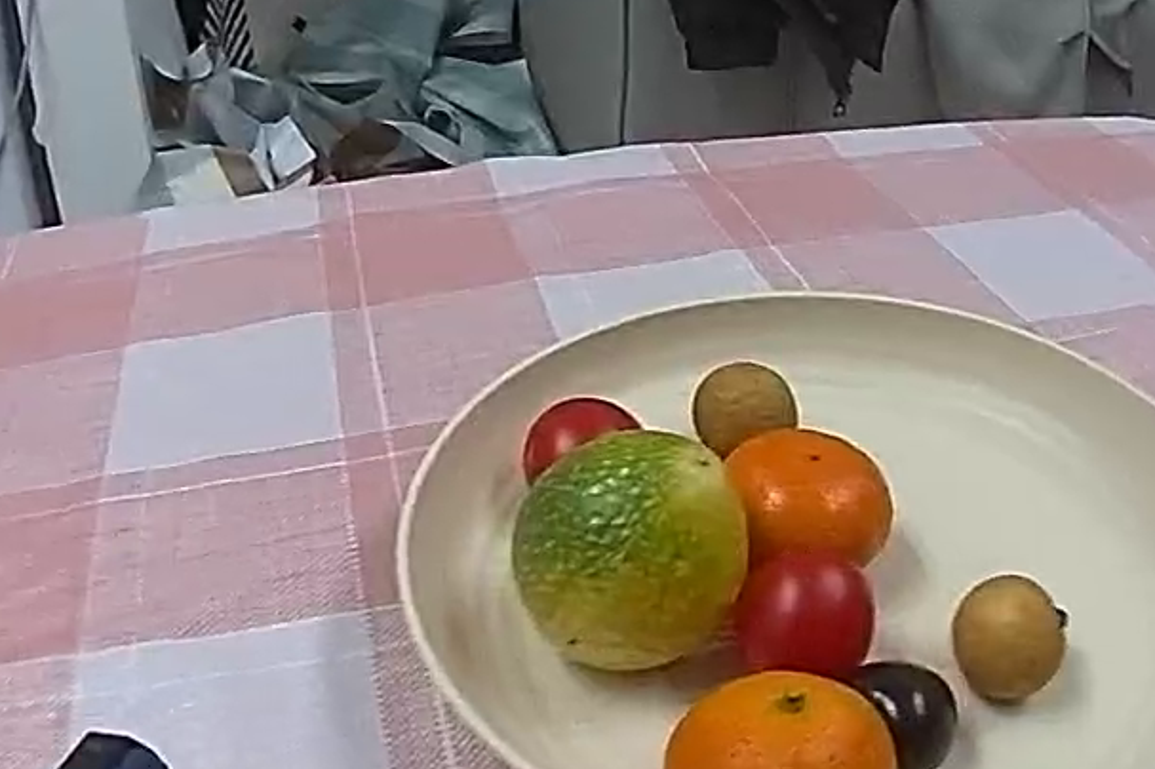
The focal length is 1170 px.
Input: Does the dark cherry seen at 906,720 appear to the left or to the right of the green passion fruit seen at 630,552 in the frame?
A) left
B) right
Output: B
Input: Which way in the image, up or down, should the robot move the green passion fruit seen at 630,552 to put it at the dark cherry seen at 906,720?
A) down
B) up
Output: A
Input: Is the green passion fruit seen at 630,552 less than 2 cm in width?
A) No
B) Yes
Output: A
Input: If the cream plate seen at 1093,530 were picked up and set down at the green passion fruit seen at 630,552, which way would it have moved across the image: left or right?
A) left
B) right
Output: A
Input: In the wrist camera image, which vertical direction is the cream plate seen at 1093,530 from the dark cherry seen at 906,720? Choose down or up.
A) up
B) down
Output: A
